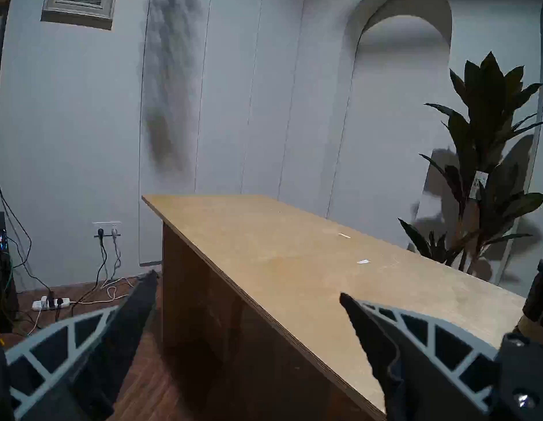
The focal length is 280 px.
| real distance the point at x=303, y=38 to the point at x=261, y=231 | 2.06 metres |
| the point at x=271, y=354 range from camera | 1.34 metres |
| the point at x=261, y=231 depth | 0.87 metres |
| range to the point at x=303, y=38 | 2.26 metres |
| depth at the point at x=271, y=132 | 2.37 metres |
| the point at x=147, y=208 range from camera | 1.89 metres |
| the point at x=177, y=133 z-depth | 1.88 metres |
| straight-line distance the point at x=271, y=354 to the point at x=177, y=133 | 1.51 metres |
